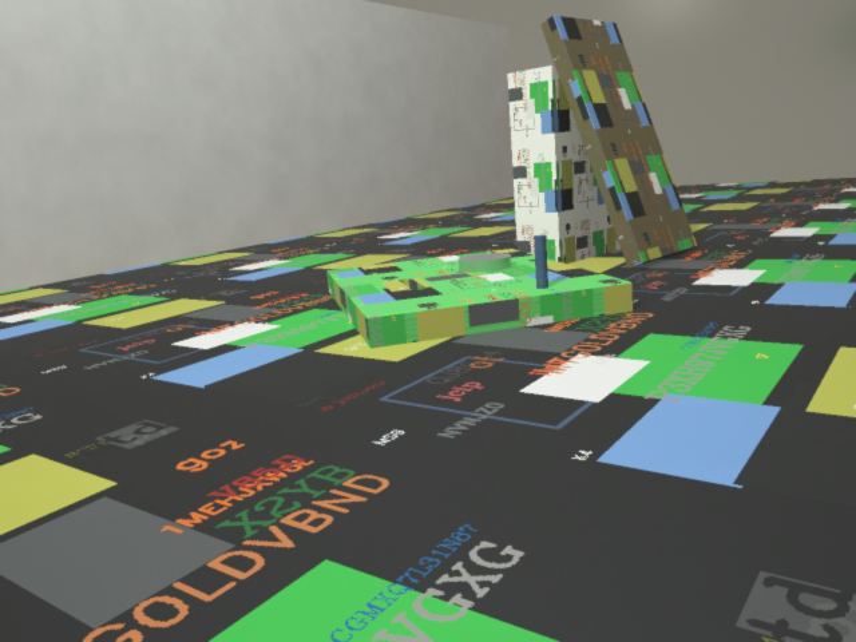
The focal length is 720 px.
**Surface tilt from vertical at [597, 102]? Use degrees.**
21 deg.

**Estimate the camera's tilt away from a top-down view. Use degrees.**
77 deg.

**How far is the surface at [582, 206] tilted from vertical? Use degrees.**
0 deg.

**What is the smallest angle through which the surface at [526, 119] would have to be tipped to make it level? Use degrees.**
90 deg.

